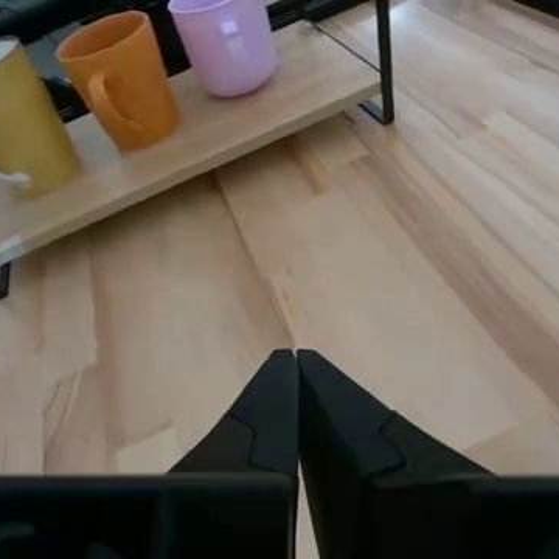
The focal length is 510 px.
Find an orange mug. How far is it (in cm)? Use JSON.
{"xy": [107, 53], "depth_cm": 41.0}
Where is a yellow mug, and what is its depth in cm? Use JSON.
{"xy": [3, 134], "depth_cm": 42.8}
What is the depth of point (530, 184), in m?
0.379
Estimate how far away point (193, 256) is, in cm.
43.1
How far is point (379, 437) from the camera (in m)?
0.067
